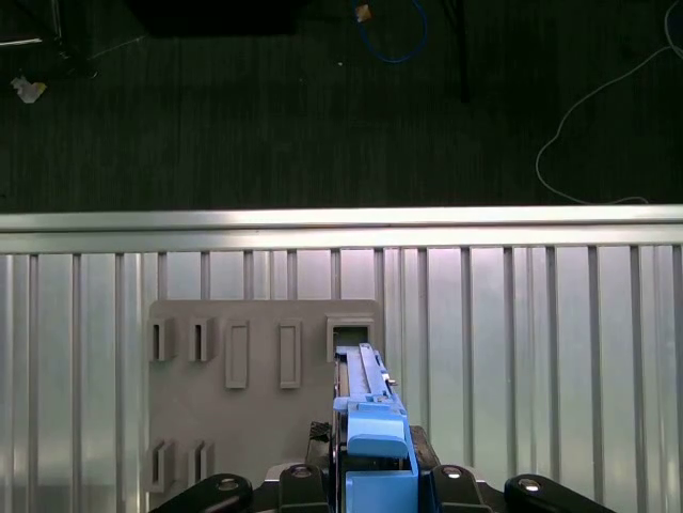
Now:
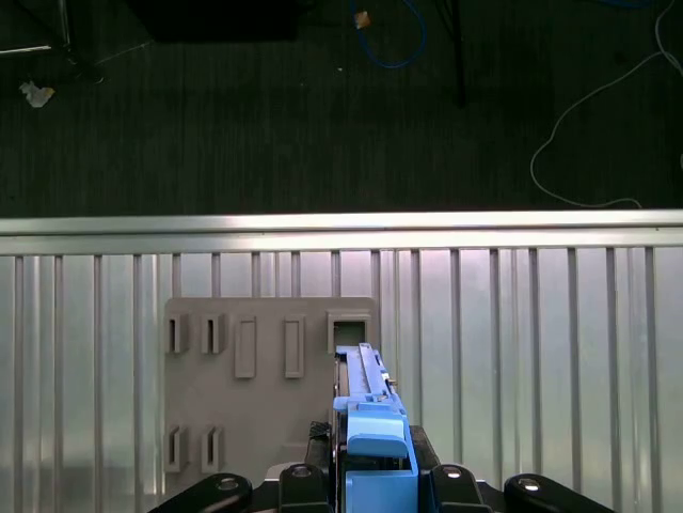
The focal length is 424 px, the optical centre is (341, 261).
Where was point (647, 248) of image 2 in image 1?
[674, 246]
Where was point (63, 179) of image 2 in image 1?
[55, 177]
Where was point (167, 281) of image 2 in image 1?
[151, 282]
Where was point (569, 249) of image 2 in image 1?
[589, 247]
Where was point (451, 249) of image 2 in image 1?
[462, 247]
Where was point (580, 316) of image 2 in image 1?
[601, 320]
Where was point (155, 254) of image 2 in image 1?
[139, 253]
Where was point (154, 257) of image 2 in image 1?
[137, 256]
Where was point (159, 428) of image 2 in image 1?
[143, 443]
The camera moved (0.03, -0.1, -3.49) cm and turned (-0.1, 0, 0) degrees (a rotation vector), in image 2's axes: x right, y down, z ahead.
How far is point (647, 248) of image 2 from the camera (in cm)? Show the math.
Match in image 1: (674, 246)
Lens distortion: small
Corrected for the turn = (674, 246) rotated by (0.1, 0, 0) degrees = (674, 245)
Parallax in x = 674 - 647 = 27 px
Pixels from centre = 674 - 341 = 333 px
Depth = (focal length * move right - pixels from centre * move ahead) / parallax = (424 * 0.03 - 333 * (-3.49)) / 27 = (12.72 - (-1162.17)) / 27 = 1174.89 / 27 = 43.5 cm
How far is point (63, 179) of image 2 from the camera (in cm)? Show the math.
Match in image 1: (55, 177)
Lens distortion: small
Corrected for the turn = (55, 177) rotated by (0.1, 0, 0) degrees = (55, 176)
Parallax in x = 55 - 63 = -8 px, too small to triangulate
Depth by eye ≈ 124.4 cm
